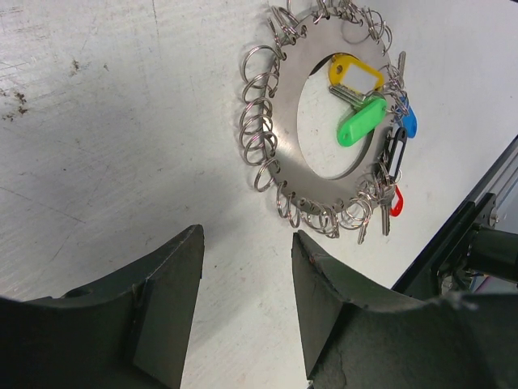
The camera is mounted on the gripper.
Query: Would you say the yellow key is less than 6 cm from the gripper's fingertips? Yes or no?
Result: no
Query: Determine whether the green tag is positioned to the right of the gripper in the frame. Yes or no?
Result: yes
Query: how far forward must the claw go to be level with the green tag
I need it in centimetres. Roughly is fine.
Result: approx. 11 cm
